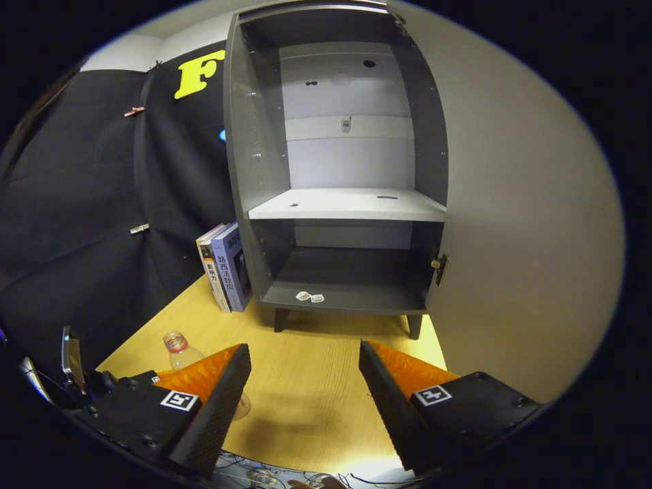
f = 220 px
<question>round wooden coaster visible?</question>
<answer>Nope.</answer>
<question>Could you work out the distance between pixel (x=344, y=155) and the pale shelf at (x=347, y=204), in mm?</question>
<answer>232</answer>
